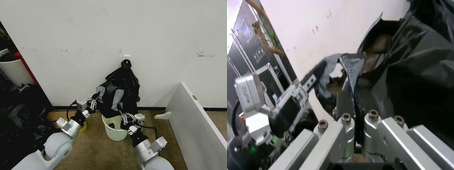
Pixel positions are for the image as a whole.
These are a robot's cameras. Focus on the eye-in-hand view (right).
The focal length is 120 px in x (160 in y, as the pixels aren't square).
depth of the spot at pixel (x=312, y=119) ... 102.0 centimetres
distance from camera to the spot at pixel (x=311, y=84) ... 22.2 centimetres
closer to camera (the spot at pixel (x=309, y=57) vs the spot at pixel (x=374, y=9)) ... the spot at pixel (x=374, y=9)
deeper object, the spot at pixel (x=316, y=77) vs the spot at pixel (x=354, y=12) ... the spot at pixel (x=354, y=12)
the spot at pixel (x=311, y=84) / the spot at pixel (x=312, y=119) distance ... 84.9 centimetres
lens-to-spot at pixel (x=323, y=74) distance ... 23.7 centimetres
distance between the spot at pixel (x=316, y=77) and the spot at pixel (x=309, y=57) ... 50.5 centimetres
